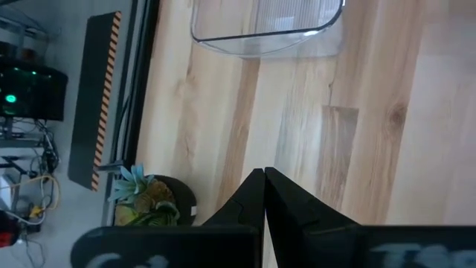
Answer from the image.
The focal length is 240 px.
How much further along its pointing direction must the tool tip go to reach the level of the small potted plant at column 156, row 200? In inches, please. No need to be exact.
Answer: 6
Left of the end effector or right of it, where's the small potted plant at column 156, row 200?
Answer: left
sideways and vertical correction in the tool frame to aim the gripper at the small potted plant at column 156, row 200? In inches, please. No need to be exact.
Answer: left 4, down 5
